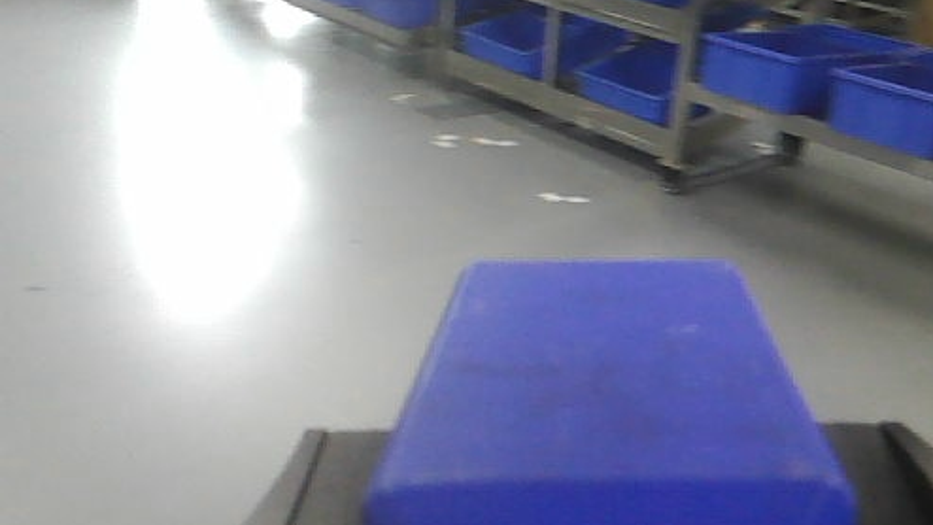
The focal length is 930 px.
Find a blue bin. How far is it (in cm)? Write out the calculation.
Location: (610, 503)
Edges: (369, 490), (850, 490)
Apparent span = 850 - 369 = 481 px
True span ~ 4.1 cm
Depth = focal length * true span / apparent span = 930 * 4.1 / 481 = 7.9 cm
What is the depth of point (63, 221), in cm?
244.9
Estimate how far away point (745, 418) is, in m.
0.089
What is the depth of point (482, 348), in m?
0.103
